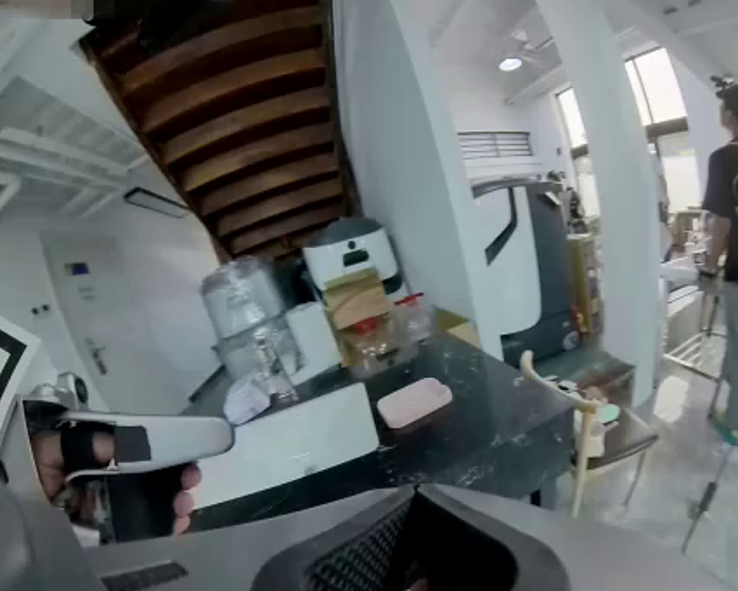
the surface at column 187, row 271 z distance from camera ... 3.6 metres
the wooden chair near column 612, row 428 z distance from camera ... 0.5 metres
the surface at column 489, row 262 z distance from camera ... 1.2 metres
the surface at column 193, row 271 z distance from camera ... 3.7 metres
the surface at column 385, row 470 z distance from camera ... 0.3 metres
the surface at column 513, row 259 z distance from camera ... 1.2 metres
